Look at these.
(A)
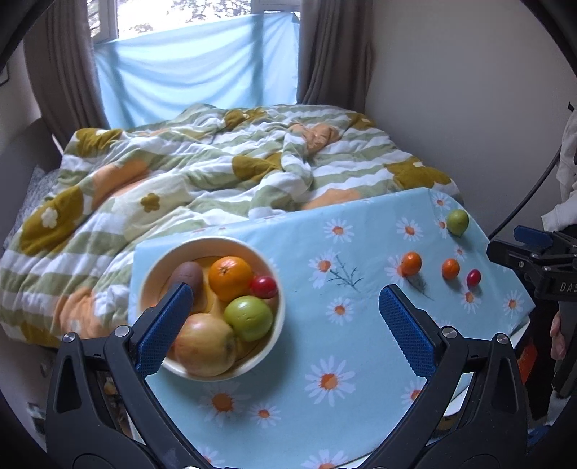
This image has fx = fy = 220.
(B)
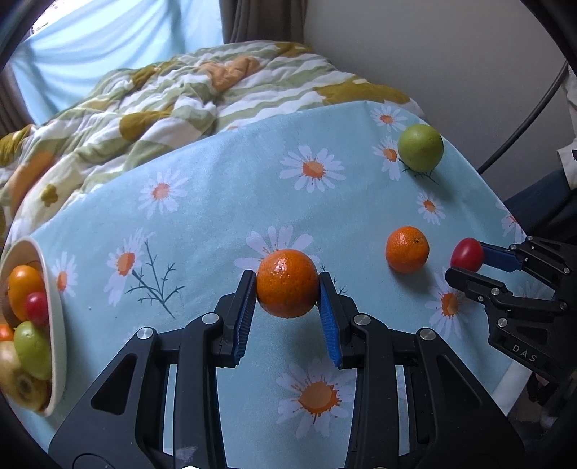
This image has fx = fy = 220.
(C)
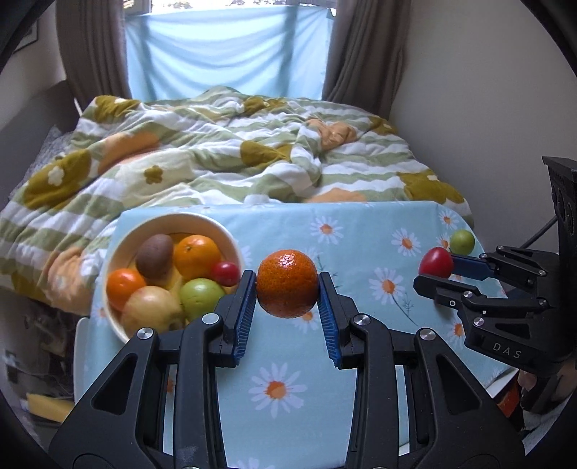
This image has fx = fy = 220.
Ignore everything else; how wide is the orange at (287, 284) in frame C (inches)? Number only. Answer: 1.2
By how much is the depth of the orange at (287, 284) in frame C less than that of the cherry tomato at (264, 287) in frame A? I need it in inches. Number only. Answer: 5.9
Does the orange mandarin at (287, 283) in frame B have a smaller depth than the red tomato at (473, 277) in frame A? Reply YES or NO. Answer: YES.
